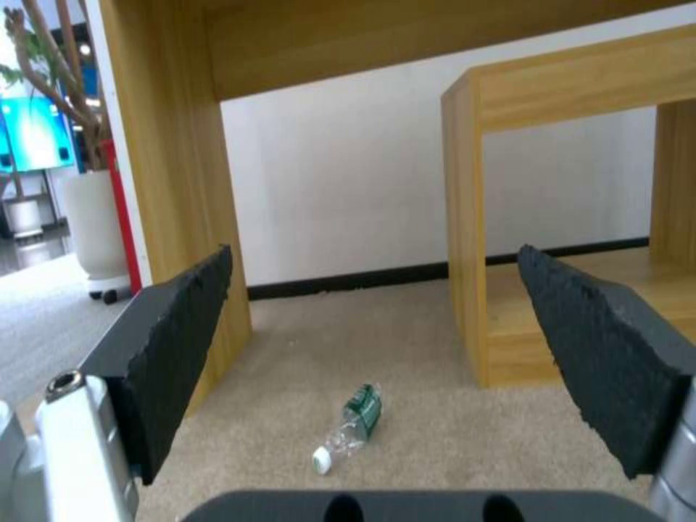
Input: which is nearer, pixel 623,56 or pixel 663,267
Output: When pixel 623,56 and pixel 663,267 are compared by distance to the camera, the closer is pixel 623,56.
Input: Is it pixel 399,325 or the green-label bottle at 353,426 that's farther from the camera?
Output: Of pixel 399,325 and the green-label bottle at 353,426, the one farther from the camera is pixel 399,325.
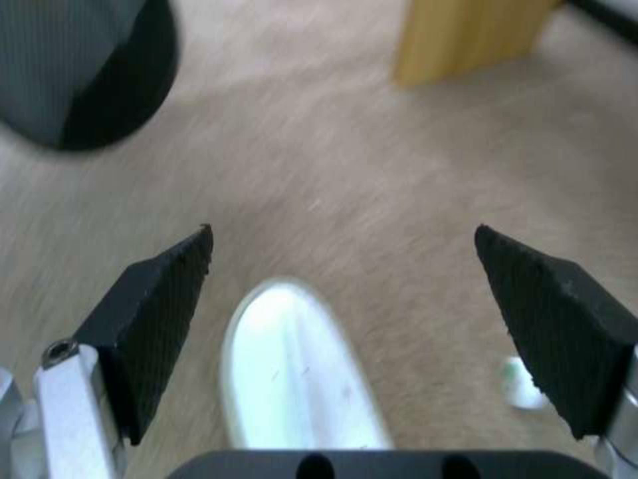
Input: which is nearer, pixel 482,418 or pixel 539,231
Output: When pixel 482,418 and pixel 539,231 are compared by distance to the camera, the closer is pixel 482,418.
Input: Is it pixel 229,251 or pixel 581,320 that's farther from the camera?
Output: Of pixel 229,251 and pixel 581,320, the one farther from the camera is pixel 229,251.
